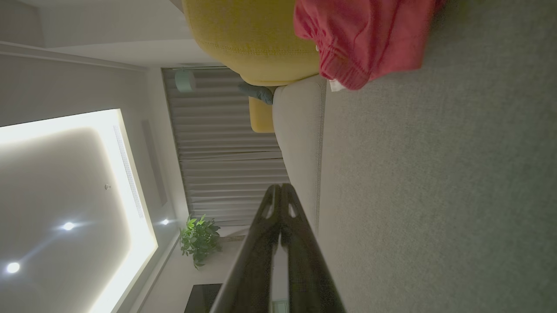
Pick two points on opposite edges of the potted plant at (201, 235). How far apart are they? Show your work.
Real size ≈ 70.6 cm
Edge pixels: (182, 253), (214, 224)
Apparent size = √((214 - 182)² + (253 - 224)²) = 43 px
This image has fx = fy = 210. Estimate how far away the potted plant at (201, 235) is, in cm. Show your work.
Depth = focal length × real size / apparent size = 210 × 70.6 / 43 = 344.8 cm
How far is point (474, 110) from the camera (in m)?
0.11
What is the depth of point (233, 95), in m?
3.62
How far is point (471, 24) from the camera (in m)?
0.11
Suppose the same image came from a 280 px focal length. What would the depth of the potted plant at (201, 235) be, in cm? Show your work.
Depth = focal length × real size / apparent size = 280 × 70.6 / 43 = 459.7 cm
